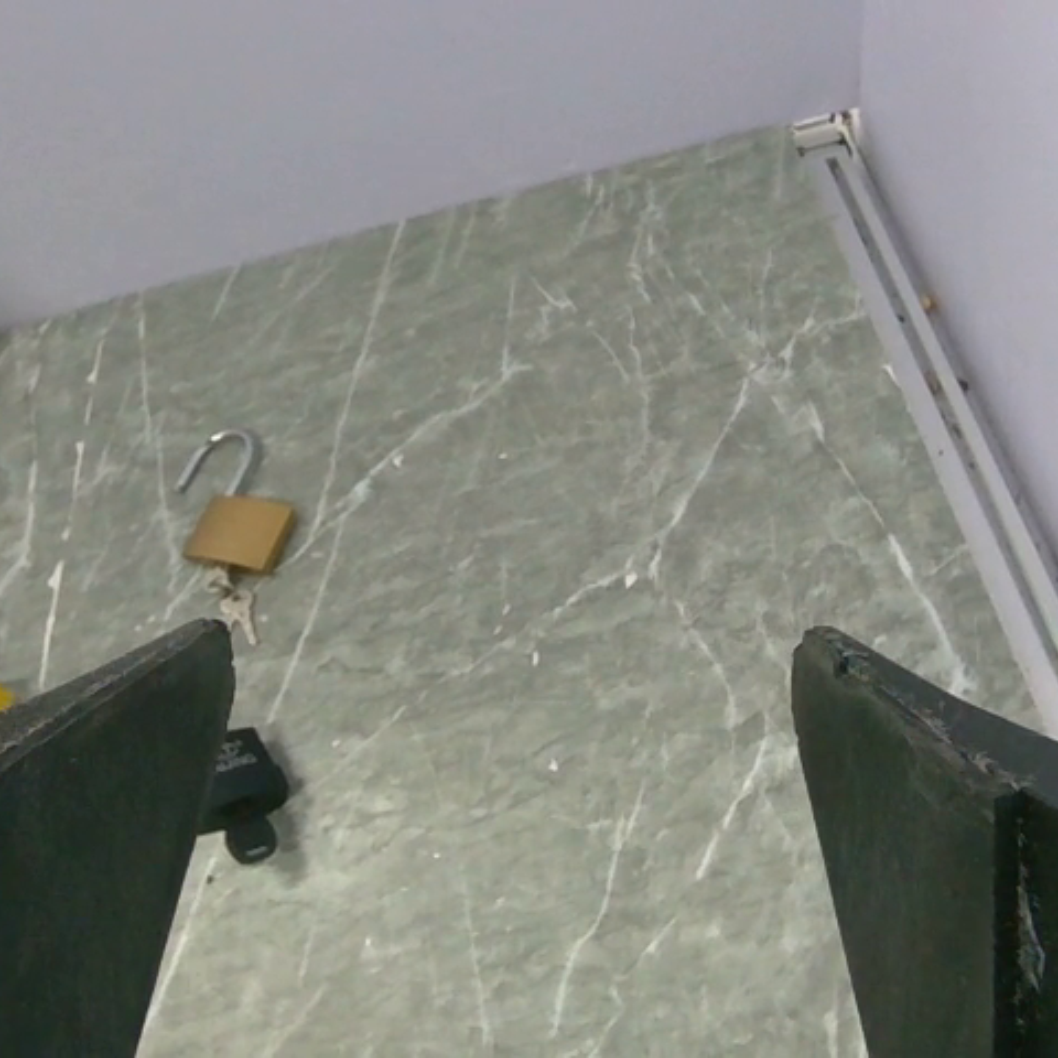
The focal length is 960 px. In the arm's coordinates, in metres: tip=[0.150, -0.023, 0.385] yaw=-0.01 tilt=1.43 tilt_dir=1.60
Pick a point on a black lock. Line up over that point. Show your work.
Black lock: pixel (247, 792)
Going straight down, the gripper lands at: (720, 963)
Error right in the picture: about -0.252 m
Error up in the picture: about 0.090 m
Picture right, in the arm's axes = (cos(yaw), sin(yaw)) = (cos(-0.01), sin(-0.01)) = (1.000, -0.010)
Picture up, in the arm's axes = (-sin(yaw), cos(yaw)) = (0.010, 1.000)
Move = error right * picture right + error up * picture up = -0.252 * (1.000, -0.010) + 0.090 * (0.010, 1.000) = (-0.251, 0.093) m
Goal = tip + move = (0.150, -0.023) + (-0.251, 0.093) = (-0.101, 0.070) m
Distance to move = sqrt((-0.251)^2 + 0.093^2) = 0.268 m
Lined up already (within 0.02 m)? 0.268 >= 0.02, so no
